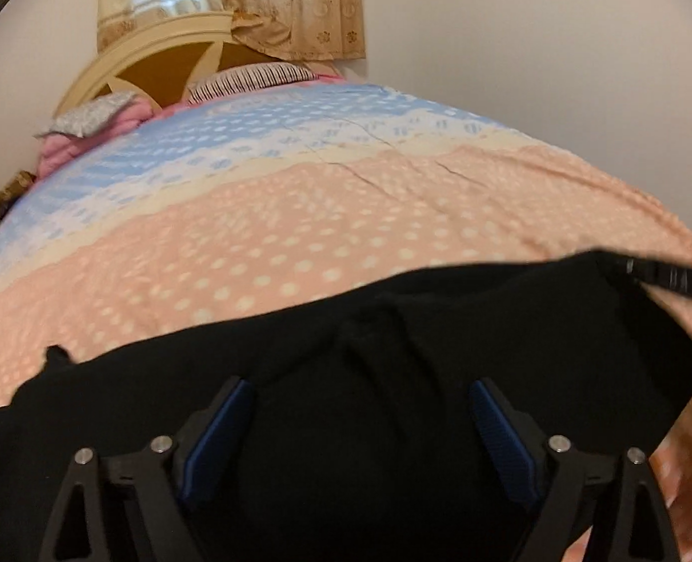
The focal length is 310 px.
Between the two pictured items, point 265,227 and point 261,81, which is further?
point 261,81

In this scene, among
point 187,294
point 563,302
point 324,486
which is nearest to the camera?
point 324,486

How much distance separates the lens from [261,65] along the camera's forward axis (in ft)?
3.916

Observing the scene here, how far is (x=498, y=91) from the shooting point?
1210mm

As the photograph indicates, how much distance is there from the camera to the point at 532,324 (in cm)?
12.2

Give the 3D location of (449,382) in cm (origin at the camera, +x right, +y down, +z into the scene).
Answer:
(3.7, 3.7, 10.3)

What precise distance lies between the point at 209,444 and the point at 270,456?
0.024 meters

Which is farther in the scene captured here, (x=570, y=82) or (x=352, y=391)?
(x=570, y=82)

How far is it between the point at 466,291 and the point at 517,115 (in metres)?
1.542

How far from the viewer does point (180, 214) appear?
28.1cm

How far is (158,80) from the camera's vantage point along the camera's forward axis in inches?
44.16

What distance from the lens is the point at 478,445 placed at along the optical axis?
3.30 inches

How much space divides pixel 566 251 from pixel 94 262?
43.2 centimetres

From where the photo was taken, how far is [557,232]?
20.0 centimetres

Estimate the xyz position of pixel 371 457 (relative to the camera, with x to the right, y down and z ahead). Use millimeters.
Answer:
(8, 55, 85)

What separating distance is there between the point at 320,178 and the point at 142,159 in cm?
48.5

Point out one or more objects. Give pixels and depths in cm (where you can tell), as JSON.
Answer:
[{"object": "pink blanket", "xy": [65, 150]}, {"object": "cream headboard", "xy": [156, 66]}, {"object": "black pants", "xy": [416, 356], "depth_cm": 11.3}, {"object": "curtain", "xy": [277, 1]}]

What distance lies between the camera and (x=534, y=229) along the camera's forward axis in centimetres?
20.1
